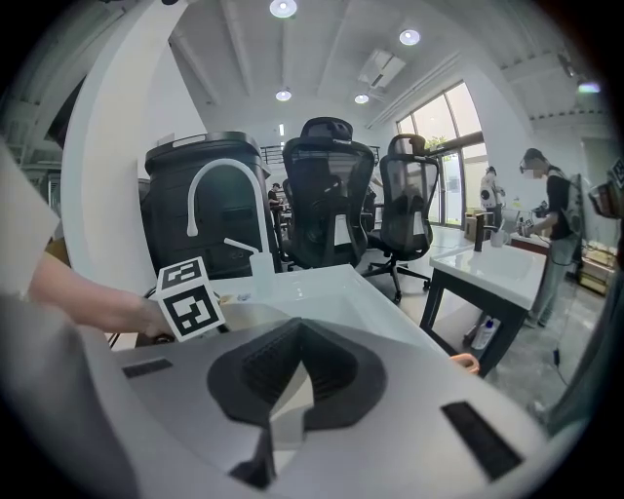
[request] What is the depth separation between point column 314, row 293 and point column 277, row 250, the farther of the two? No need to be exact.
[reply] 324 mm
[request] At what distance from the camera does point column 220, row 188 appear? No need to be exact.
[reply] 496 mm
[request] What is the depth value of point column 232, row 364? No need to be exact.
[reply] 52 mm
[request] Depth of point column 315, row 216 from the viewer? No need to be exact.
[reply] 749 mm
